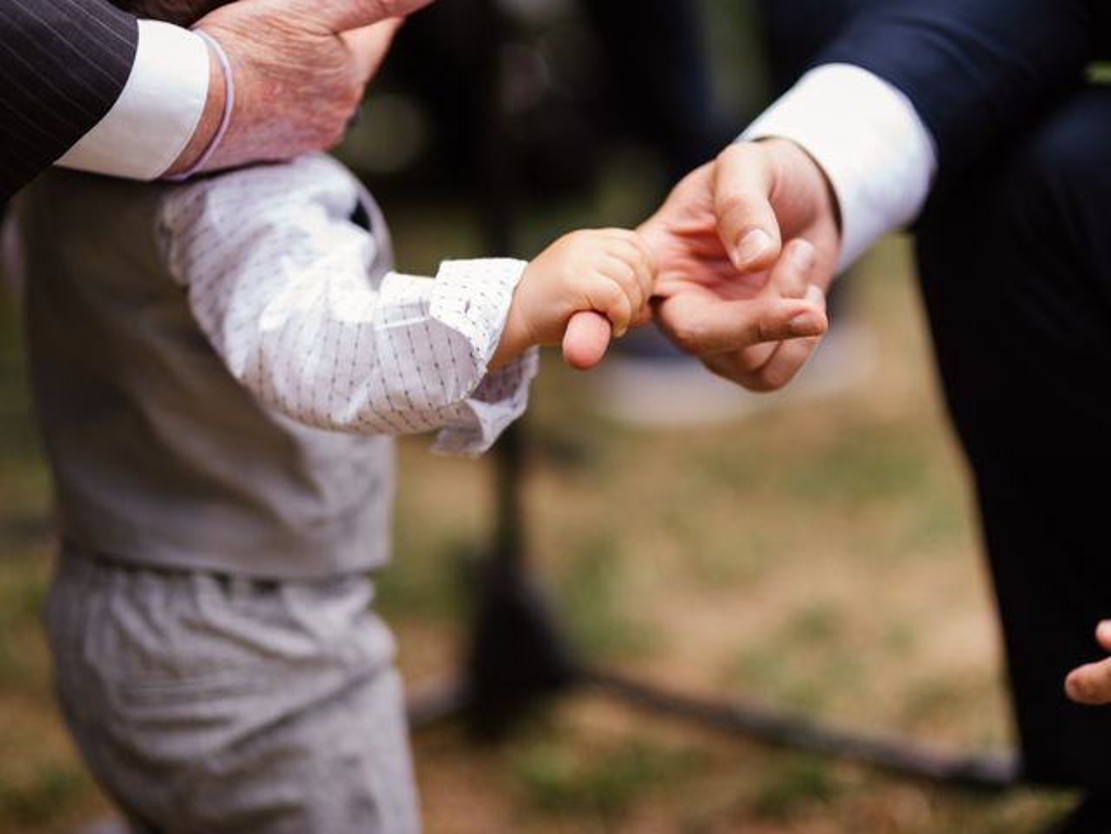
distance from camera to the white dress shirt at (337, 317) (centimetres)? ~96.3 cm
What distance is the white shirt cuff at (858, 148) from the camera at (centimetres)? ~108.6 cm
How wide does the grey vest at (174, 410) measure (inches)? ~8.7 in
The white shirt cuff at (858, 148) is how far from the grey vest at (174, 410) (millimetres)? ~339 mm
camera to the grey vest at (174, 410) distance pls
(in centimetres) ~108.4 cm
